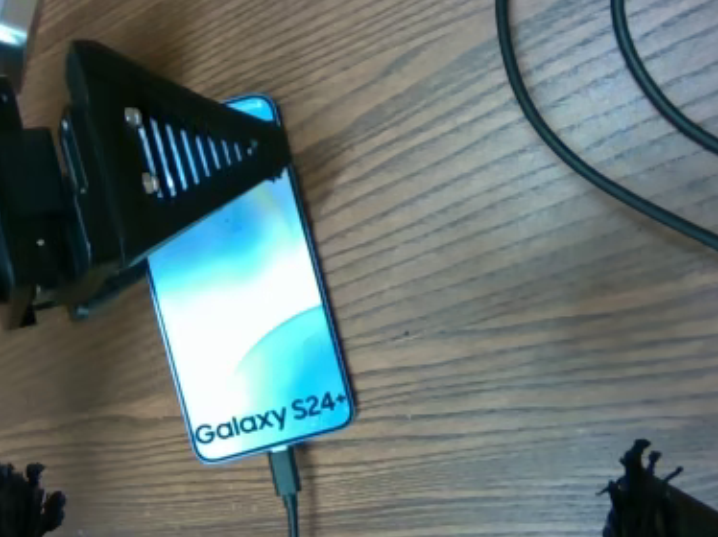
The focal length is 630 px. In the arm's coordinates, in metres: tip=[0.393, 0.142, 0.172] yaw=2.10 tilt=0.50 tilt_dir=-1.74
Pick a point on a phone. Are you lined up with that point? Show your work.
Phone: at (239, 288)
Spot straight below the gripper: (497, 313)
Error right in the image ~ -0.120 m
Error up in the image ~ 0.004 m
Image right, in the arm's axes = (cos(yaw), sin(yaw)) = (cos(2.10), sin(2.10)) = (-0.505, 0.863)
Image up, in the arm's axes = (-sin(yaw), cos(yaw)) = (-0.863, -0.505)
Move = error right * image right + error up * image up = -0.120 * (-0.505, 0.863) + 0.004 * (-0.863, -0.505) = (0.057, -0.106) m
Goal = tip + move = (0.393, 0.142) + (0.057, -0.106) = (0.450, 0.036) m
Distance to move = sqrt(0.057**2 + (-0.106)**2) = 0.120 m
Lined up (within 0.02 m)? 0.120 >= 0.02, so no
